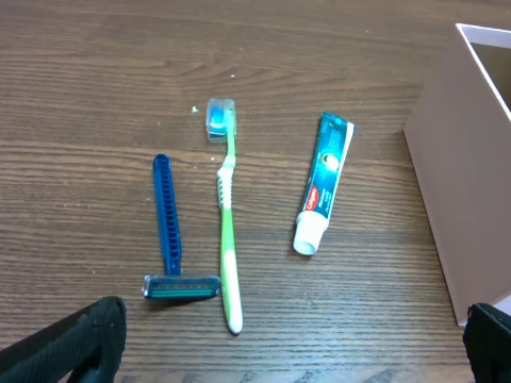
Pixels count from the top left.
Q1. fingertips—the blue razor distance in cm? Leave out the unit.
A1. 11.6

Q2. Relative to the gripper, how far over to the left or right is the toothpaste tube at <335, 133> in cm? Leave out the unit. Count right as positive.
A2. 3.1

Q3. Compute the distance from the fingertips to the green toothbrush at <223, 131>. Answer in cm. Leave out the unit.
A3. 21.1

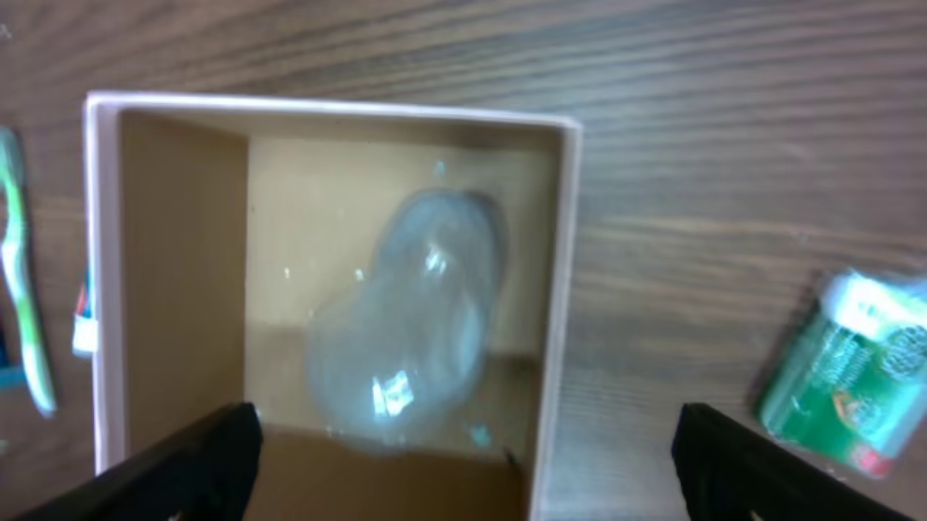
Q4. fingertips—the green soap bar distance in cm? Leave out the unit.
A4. 22.8

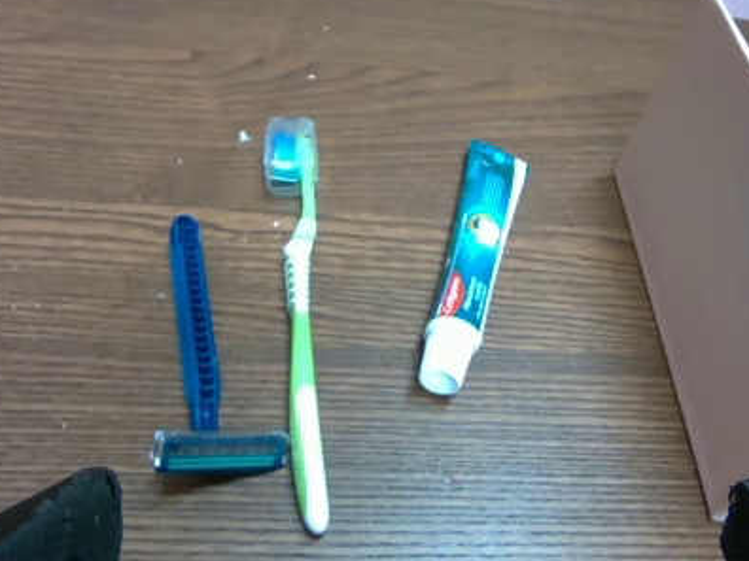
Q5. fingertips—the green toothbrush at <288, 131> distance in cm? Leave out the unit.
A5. 22.9

